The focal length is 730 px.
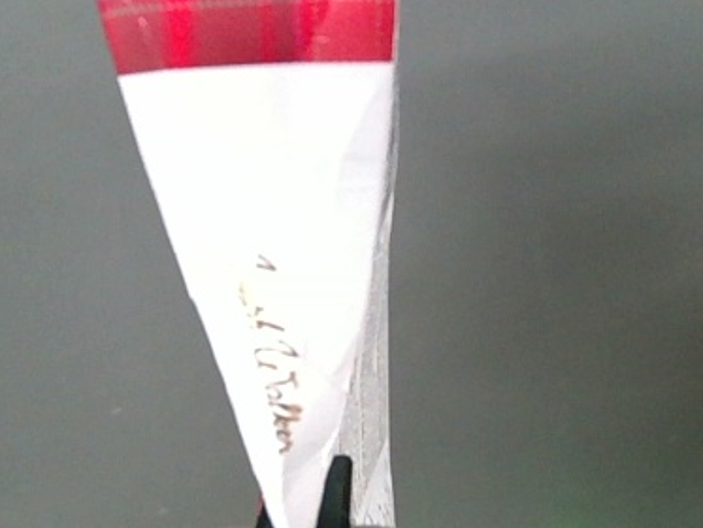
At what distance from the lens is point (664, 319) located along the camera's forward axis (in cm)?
59.6

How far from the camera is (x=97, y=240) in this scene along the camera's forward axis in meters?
0.590

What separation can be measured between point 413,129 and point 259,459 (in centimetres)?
44.8

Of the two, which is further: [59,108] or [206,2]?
[59,108]

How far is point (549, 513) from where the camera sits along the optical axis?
67.3 centimetres

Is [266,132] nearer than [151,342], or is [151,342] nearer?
[266,132]

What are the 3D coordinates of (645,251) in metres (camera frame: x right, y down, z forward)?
(0.233, -0.010, 0.574)

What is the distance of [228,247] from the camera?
0.119m

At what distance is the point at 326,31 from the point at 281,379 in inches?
2.24

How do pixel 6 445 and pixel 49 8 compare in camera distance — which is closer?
pixel 49 8

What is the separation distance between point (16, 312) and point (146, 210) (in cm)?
15.1

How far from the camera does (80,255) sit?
596mm

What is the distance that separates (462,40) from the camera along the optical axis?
52.1cm

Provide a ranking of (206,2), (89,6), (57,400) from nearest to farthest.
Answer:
1. (206,2)
2. (89,6)
3. (57,400)

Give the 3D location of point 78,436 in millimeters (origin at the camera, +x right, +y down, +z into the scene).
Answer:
(-246, 155, 662)

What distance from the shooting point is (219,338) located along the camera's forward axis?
0.394 ft

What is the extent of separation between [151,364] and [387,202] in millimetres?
249

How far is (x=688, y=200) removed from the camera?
1.830ft

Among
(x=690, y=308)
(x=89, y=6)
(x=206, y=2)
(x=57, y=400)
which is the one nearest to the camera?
(x=206, y=2)

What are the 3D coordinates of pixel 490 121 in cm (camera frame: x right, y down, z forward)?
(10.4, -10.6, 54.1)

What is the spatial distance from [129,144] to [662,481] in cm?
54.3

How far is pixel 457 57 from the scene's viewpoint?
525 mm

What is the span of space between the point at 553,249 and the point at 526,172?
0.222ft
